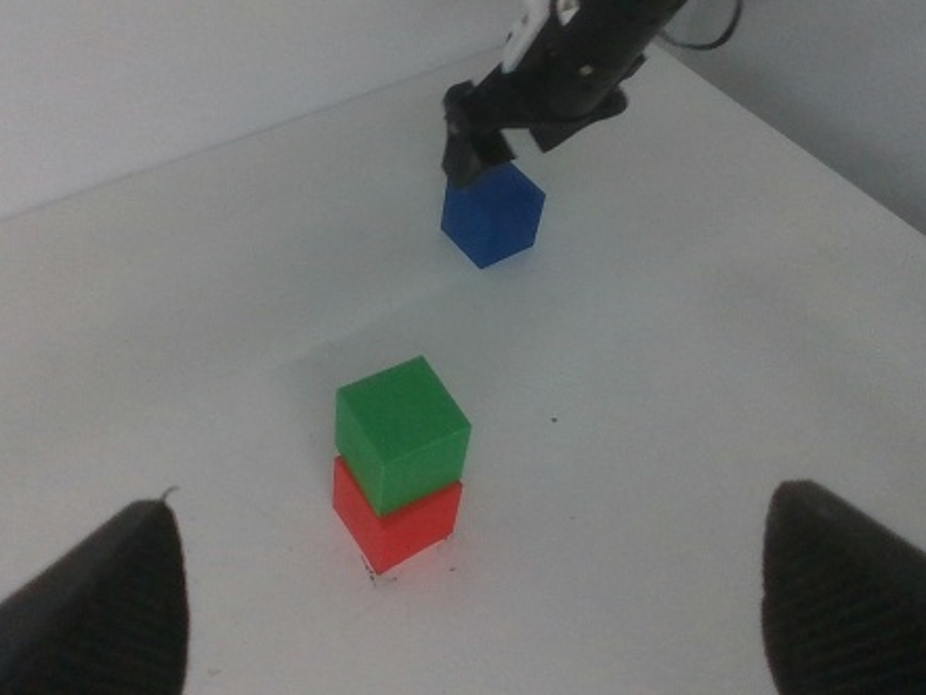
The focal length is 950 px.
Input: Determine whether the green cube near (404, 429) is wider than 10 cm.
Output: No.
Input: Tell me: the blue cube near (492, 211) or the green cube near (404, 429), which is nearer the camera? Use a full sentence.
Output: Of the blue cube near (492, 211) and the green cube near (404, 429), the lower depth value goes to the green cube.
